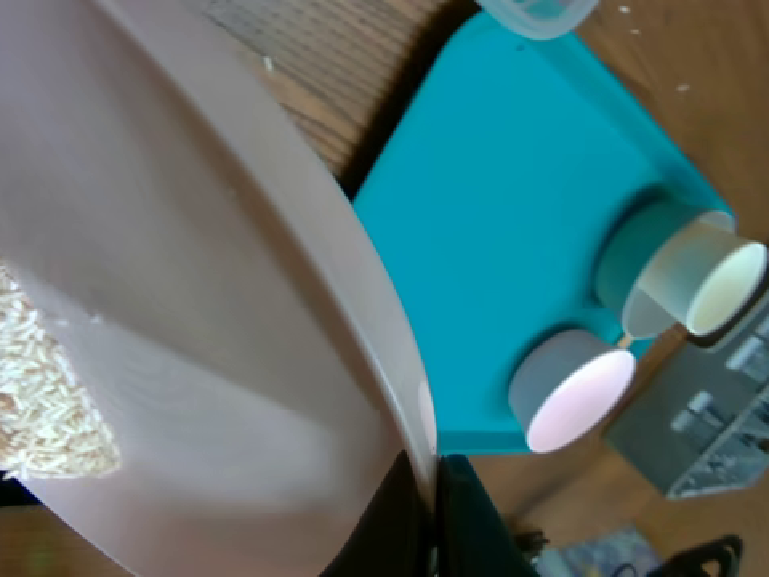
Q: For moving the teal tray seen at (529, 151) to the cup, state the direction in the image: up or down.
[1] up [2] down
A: 2
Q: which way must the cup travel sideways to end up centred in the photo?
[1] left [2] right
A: 1
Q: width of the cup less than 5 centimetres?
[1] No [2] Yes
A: 1
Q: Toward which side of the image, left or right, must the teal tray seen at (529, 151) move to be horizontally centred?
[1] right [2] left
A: 2
